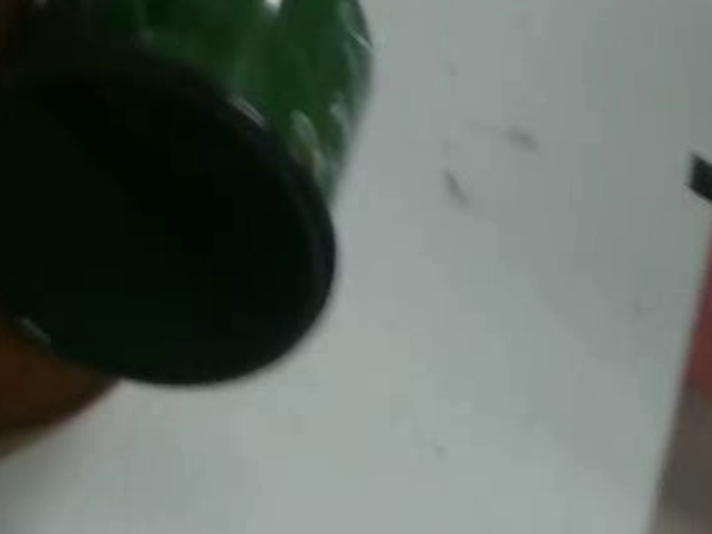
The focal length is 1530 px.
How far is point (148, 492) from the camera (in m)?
0.425
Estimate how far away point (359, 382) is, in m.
0.468
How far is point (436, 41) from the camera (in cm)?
54.9
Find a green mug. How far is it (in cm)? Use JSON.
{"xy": [141, 179], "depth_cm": 37.3}
